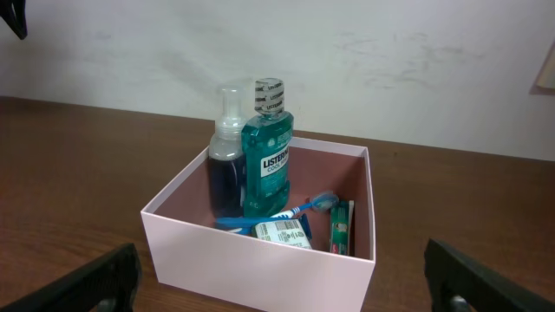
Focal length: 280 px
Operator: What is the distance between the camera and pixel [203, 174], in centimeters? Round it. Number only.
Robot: 34
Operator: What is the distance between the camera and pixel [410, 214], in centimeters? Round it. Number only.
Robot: 39
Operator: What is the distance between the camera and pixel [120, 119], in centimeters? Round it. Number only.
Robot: 66
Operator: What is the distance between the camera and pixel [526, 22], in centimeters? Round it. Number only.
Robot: 46
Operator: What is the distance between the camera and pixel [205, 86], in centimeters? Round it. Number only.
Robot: 64
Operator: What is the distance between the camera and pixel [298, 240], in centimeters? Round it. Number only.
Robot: 30
